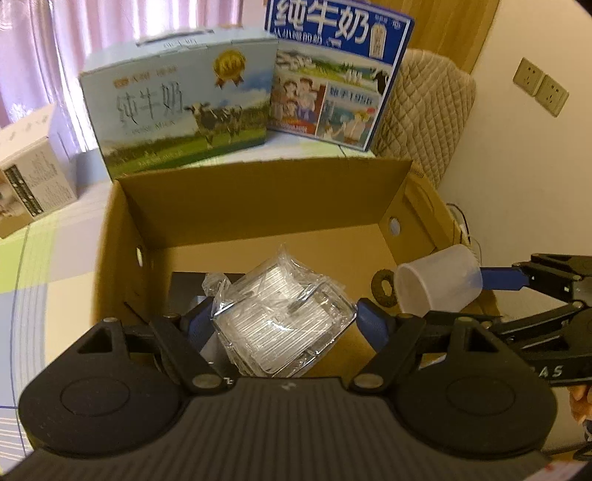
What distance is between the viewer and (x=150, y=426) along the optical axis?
1.61 inches

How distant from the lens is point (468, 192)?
773mm

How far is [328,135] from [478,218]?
2.050ft

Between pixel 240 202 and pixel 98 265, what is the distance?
0.541 feet

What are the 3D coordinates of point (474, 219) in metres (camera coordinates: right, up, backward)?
(0.622, 0.054, -0.768)

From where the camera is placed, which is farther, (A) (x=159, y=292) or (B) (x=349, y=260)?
(B) (x=349, y=260)

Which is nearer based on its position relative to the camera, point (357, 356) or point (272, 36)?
point (357, 356)

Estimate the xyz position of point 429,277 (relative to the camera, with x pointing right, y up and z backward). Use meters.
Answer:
(0.095, -0.029, -0.167)

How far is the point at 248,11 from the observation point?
2.870 ft

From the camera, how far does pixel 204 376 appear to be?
62mm

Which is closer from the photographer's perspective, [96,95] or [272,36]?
[96,95]

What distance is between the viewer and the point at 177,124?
35.3 cm

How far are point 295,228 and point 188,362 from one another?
0.30 m

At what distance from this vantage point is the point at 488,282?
17.9 centimetres

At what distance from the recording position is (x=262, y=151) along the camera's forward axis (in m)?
0.47

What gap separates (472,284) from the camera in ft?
0.58

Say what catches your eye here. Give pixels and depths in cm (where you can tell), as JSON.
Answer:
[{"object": "clear plastic-wrapped ribbed packet", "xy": [279, 320]}, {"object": "open brown cardboard box", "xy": [259, 200], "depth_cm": 30.0}]

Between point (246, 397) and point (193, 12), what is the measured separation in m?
1.32
